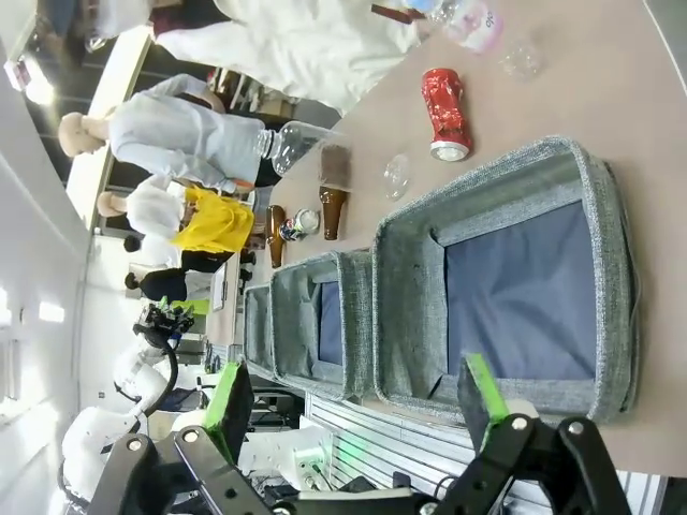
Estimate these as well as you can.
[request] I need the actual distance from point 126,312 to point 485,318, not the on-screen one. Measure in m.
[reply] 5.089m
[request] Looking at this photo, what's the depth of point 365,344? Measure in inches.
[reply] 21.0in
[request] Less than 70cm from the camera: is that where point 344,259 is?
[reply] yes
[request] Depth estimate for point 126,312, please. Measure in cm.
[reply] 448.2cm
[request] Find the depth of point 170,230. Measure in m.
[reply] 2.484m
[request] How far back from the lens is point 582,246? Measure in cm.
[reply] 30.1cm
